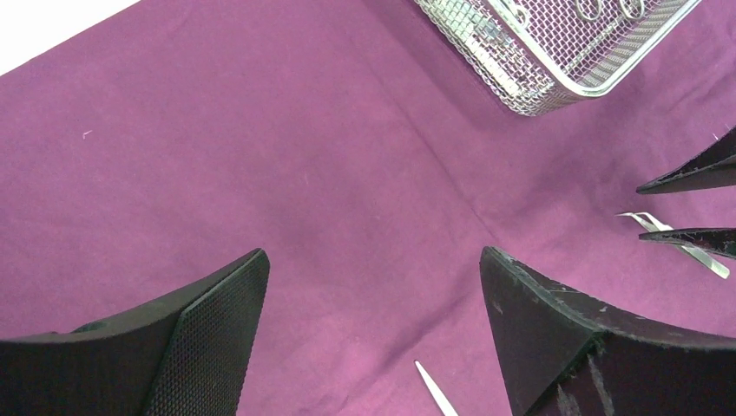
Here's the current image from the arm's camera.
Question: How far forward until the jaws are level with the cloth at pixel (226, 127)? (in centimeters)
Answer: Something like 12.5cm.

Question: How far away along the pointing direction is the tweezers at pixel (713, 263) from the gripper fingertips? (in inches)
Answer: Still 3.4in.

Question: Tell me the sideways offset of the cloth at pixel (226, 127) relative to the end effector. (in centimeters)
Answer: Maybe 10.1cm left.

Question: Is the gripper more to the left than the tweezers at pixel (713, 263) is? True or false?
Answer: true

